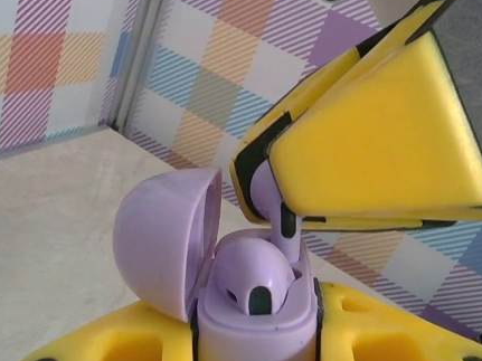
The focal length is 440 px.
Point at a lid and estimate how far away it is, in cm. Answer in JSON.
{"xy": [166, 228], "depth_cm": 6.7}
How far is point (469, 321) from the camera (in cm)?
69.3
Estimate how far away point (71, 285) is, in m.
0.46
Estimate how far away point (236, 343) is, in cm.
6.3
